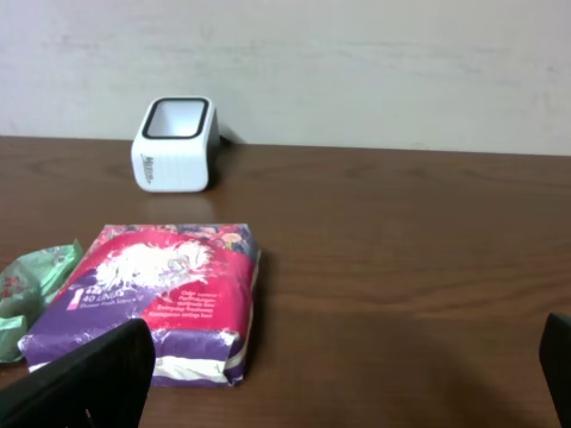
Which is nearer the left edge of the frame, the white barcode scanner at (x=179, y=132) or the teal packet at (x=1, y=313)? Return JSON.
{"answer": "the teal packet"}
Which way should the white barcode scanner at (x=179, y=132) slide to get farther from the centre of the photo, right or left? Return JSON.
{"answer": "left"}
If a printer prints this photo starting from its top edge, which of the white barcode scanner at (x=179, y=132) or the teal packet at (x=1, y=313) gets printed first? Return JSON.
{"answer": "the white barcode scanner"}
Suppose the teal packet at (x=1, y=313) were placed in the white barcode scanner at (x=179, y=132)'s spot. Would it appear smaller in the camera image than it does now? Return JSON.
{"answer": "yes"}
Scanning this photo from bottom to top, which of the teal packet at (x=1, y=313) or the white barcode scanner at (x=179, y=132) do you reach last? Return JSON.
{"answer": "the white barcode scanner"}
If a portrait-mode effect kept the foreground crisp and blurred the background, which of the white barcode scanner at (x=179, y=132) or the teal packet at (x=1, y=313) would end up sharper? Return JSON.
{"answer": "the teal packet"}
